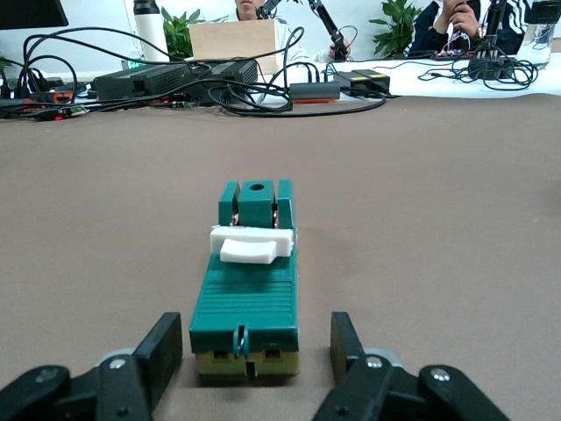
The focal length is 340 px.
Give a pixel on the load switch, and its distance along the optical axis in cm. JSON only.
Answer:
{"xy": [249, 288], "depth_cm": 15.1}

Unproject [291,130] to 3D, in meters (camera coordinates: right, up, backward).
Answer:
(0.011, 0.114, -0.462)

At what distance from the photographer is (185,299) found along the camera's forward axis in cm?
18.9

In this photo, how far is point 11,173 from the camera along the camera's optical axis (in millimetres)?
375

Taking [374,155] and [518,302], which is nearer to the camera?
[518,302]

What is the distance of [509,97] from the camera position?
564 millimetres

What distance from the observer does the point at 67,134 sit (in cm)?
50.4

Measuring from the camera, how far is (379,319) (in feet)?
0.554

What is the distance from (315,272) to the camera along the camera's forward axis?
0.204 metres

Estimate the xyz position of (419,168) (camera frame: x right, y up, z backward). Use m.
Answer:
(0.132, 0.044, -0.327)

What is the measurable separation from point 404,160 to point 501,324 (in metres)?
0.218

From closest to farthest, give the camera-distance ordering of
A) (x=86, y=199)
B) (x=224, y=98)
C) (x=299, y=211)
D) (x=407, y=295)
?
(x=407, y=295) → (x=299, y=211) → (x=86, y=199) → (x=224, y=98)

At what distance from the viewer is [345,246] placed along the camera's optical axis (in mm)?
224

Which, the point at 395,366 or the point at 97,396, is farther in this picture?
the point at 395,366

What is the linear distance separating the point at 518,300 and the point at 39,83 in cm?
88.7

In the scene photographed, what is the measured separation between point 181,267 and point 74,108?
0.543m

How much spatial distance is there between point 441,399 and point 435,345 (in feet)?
0.217

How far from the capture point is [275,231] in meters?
0.161
